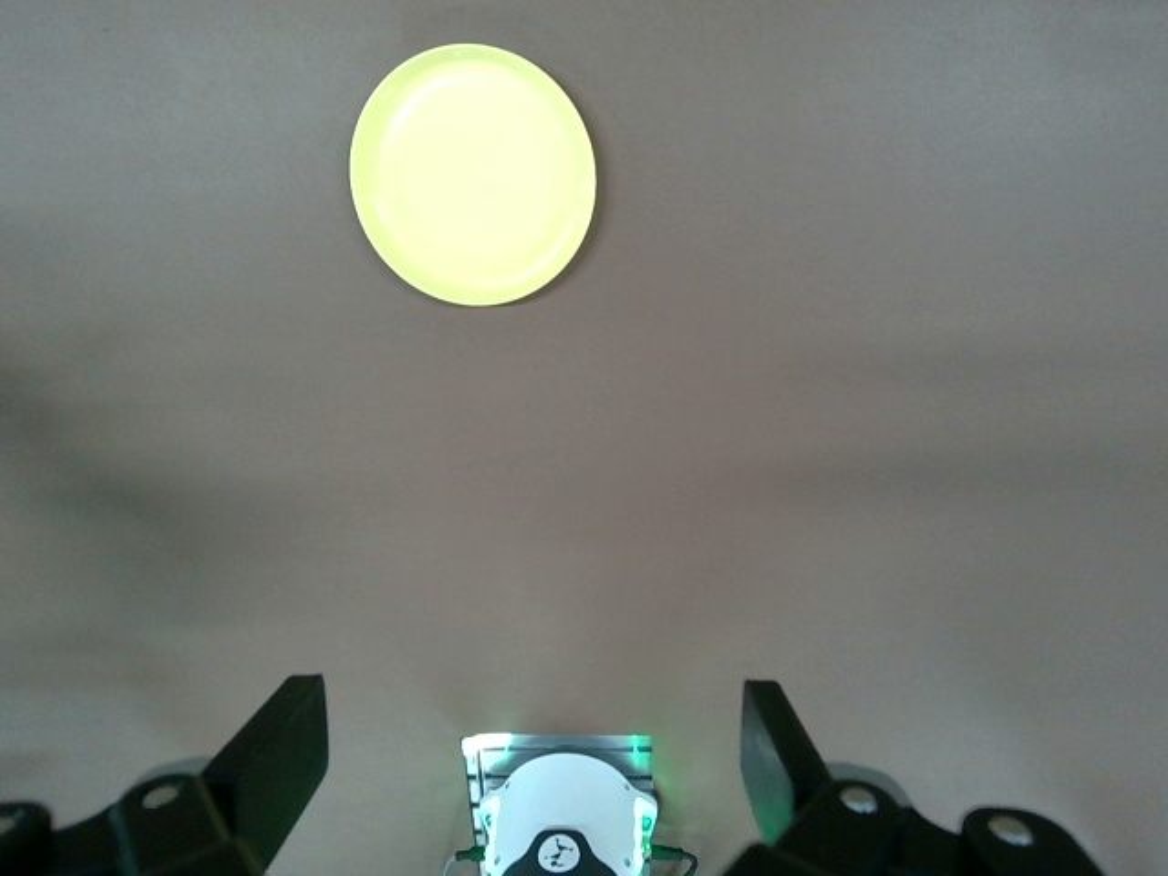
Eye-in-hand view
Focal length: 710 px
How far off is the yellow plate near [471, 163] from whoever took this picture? From the lens, the yellow plate near [471, 163] is about 533 mm away.
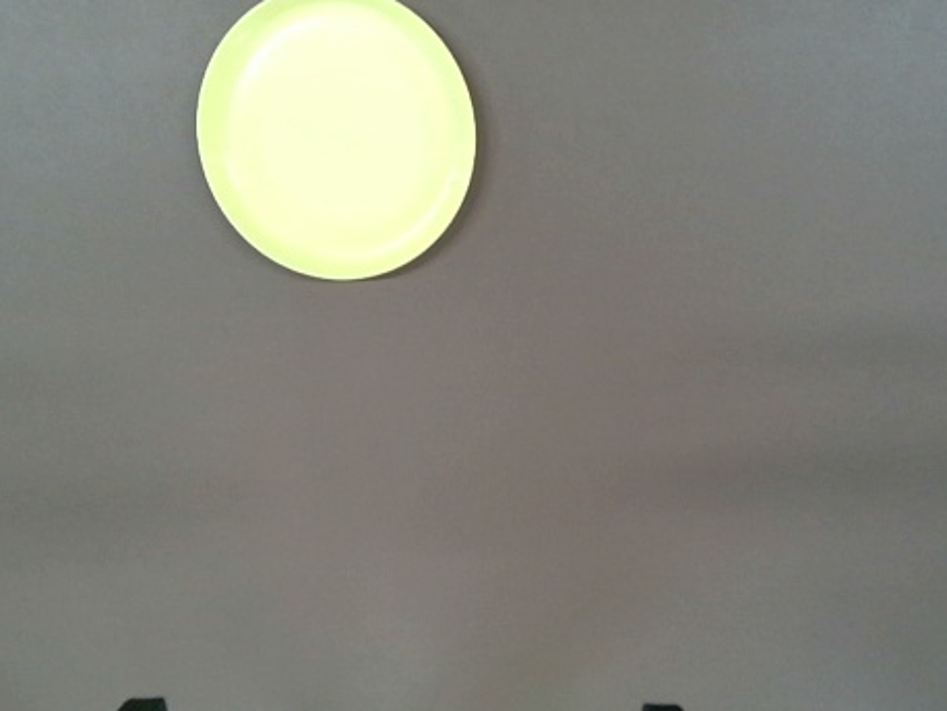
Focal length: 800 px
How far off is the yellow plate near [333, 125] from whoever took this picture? From the lens, the yellow plate near [333, 125] is about 535 mm away.
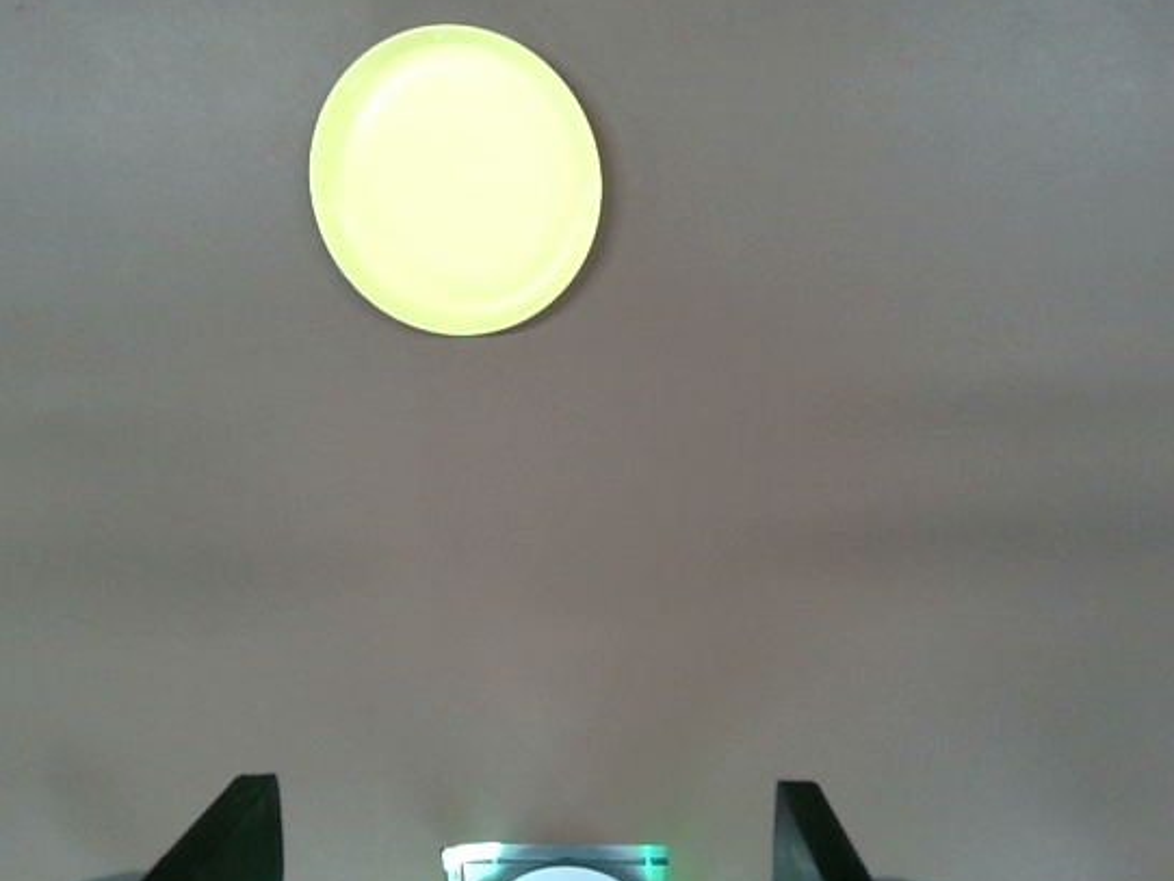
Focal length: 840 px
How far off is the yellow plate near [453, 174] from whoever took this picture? From the lens, the yellow plate near [453, 174] is about 535 mm away.
